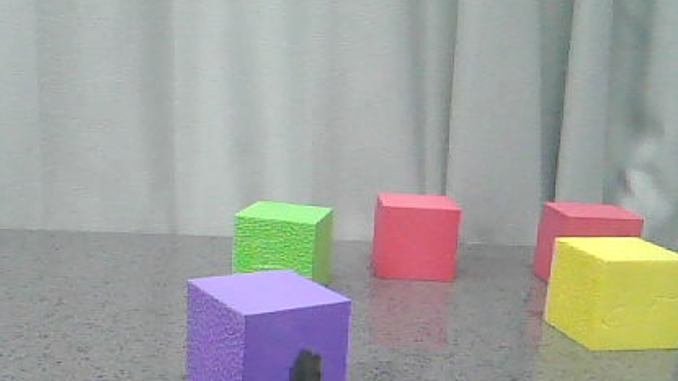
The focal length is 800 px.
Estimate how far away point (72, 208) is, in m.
0.747
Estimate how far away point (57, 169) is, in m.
0.735
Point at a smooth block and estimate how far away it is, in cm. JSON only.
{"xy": [414, 226], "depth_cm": 63.4}
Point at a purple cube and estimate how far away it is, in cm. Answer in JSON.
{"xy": [250, 321], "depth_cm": 35.8}
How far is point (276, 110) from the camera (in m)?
0.739
